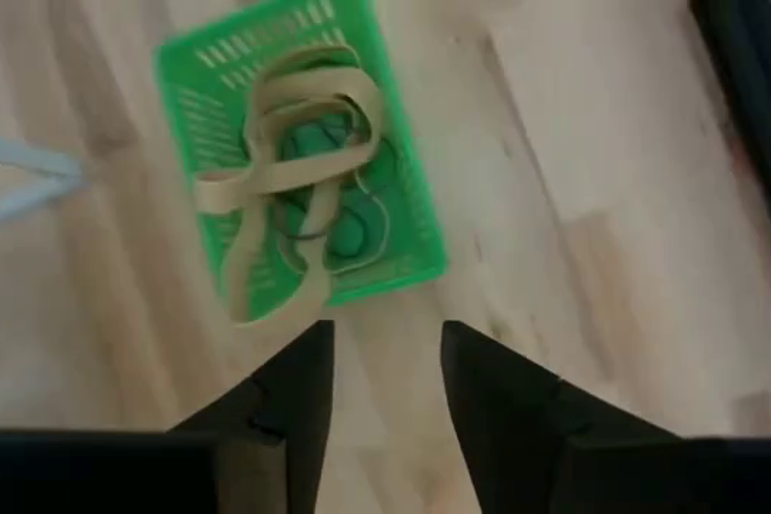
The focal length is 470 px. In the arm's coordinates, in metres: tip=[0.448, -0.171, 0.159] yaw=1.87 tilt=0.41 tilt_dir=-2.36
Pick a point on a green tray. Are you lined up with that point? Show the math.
Green tray: at (212, 59)
Spot straight below the gripper: (418, 291)
Offset right in the image: about -0.109 m
Offset up in the image: about 0.126 m
Image right, in the arm's axes = (cos(yaw), sin(yaw)) = (cos(1.87), sin(1.87)) = (-0.295, 0.956)
Image up, in the arm's axes = (-sin(yaw), cos(yaw)) = (-0.956, -0.295)
Move = offset right * image right + offset up * image up = -0.109 * (-0.295, 0.956) + 0.126 * (-0.956, -0.295) = (-0.088, -0.141) m
Target = tip + move = (0.448, -0.171) + (-0.088, -0.141) = (0.360, -0.312) m
Length of the move = sqrt((-0.088)^2 + (-0.141)^2) = 0.166 m
Lined up (within 0.02 m)? 0.166 >= 0.02, so no
